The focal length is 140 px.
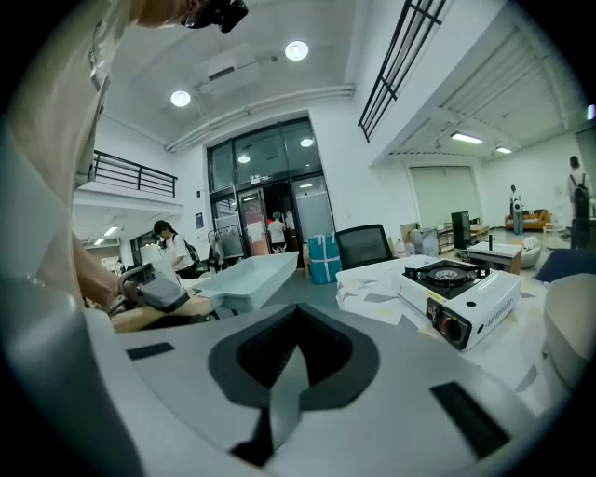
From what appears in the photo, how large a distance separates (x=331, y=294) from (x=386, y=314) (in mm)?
1878

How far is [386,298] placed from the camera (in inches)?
16.41

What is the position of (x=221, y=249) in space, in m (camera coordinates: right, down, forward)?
(-2.182, 0.371, 3.699)

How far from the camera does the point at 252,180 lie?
370.7 cm

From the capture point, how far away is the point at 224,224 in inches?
156.77

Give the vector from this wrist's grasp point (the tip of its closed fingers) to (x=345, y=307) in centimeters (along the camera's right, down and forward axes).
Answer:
(17.9, 20.6, 35.5)

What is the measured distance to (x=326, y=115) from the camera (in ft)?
10.66

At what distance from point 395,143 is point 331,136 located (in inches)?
69.06

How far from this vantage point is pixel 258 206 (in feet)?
12.62

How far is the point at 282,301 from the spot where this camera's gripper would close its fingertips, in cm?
231.4

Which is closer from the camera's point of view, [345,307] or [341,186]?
[345,307]

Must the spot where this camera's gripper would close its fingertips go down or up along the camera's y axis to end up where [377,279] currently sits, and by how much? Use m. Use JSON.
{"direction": "down", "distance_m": 0.147}

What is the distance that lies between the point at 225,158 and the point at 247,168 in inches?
36.55

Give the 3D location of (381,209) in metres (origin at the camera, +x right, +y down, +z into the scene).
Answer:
(2.136, -0.693, 3.276)

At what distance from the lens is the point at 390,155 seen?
10.161 feet

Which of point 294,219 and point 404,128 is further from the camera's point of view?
point 294,219

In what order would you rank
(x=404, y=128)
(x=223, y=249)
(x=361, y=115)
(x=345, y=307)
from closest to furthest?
(x=345, y=307) → (x=404, y=128) → (x=361, y=115) → (x=223, y=249)

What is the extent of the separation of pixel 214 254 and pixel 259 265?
12.444ft

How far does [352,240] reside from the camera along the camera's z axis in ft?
4.16

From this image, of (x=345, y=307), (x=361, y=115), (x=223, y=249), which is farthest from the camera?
(x=223, y=249)

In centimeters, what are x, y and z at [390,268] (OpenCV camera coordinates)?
(50.1, 17.7, 67.2)

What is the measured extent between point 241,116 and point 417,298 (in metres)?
5.10

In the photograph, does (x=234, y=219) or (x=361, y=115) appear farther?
(x=234, y=219)

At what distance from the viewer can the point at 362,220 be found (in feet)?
11.05

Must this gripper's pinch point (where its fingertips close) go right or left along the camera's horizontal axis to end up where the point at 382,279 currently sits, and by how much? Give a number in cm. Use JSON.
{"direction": "right", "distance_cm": 38.7}

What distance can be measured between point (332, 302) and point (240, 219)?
325.0 cm

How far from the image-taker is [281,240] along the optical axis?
149.73 inches
